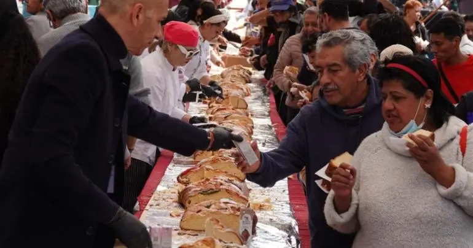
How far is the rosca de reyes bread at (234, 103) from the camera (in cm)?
744.5
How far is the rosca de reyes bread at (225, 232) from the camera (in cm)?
351.3
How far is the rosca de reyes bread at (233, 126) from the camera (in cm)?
617.6
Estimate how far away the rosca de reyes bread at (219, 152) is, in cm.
531.1
